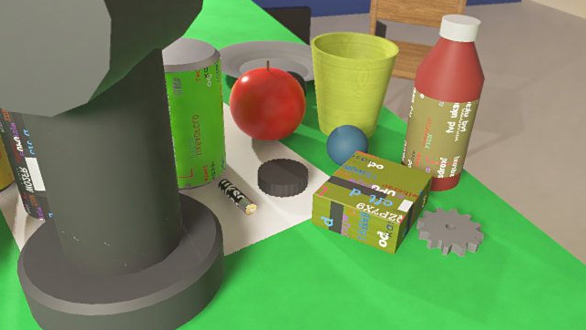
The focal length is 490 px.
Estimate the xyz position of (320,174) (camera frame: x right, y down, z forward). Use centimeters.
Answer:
(2.6, 0.9, 45.5)

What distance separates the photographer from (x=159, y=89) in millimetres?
260

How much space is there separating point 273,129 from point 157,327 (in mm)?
233

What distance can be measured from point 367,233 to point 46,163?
0.214 meters

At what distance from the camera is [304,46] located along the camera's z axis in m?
0.717

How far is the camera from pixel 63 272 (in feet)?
0.962

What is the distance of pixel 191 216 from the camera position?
34.0cm

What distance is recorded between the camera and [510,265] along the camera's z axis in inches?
13.92

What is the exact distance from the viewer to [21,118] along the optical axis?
0.336m

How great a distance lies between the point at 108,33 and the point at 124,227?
11.8cm

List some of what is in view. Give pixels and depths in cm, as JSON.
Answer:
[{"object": "ball", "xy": [345, 143], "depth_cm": 44.3}, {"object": "box", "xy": [372, 201], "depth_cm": 37.0}, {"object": "cup", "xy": [351, 79], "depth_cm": 46.7}, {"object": "gear", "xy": [449, 232], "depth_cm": 37.4}]

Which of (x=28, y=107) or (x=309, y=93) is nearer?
(x=28, y=107)

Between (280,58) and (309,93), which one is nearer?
(309,93)

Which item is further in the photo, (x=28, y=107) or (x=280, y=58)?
(x=280, y=58)

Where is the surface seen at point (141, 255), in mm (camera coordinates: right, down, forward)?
(-86, 52, 290)

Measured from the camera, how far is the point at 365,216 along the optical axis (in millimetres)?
359

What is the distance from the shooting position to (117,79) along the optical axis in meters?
0.230

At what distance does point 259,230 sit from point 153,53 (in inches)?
6.89
